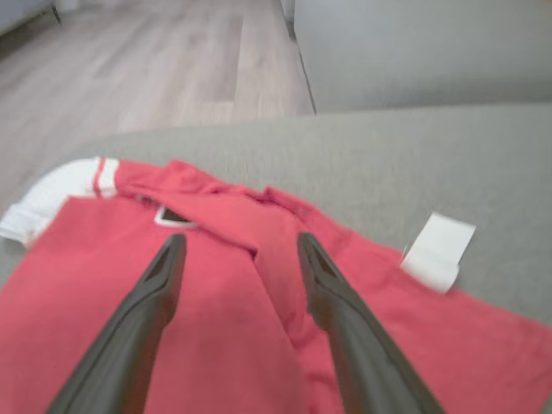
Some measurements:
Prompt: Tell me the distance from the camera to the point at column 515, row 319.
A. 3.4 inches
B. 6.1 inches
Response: B

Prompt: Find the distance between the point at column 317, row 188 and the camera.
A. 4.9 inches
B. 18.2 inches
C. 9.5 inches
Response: C

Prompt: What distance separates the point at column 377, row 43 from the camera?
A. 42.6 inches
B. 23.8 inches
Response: B

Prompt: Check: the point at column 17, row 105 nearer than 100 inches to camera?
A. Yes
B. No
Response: A

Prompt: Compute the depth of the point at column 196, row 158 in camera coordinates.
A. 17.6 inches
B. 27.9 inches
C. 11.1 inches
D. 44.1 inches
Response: C

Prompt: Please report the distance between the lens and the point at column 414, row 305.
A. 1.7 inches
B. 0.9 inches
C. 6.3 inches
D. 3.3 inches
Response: C

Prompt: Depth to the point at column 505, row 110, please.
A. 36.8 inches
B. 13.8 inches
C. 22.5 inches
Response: B

